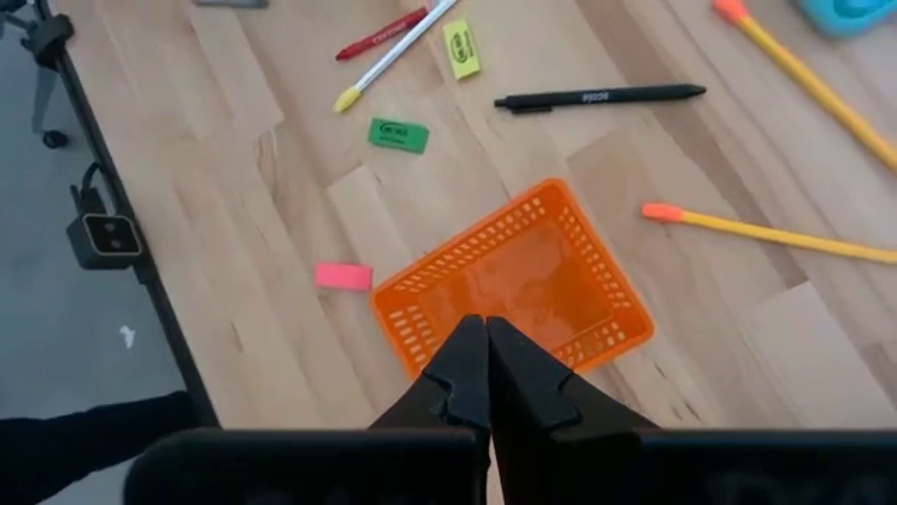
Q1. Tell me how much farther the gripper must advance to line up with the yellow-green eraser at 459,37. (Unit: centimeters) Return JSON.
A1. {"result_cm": 29.9}

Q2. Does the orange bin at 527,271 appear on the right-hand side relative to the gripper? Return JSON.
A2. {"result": true}

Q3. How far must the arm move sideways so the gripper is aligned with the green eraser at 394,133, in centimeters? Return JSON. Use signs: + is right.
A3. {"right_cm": -5.1}

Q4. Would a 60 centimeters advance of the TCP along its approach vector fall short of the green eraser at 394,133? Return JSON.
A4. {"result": false}

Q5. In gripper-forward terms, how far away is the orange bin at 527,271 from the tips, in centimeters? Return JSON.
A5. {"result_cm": 22.0}

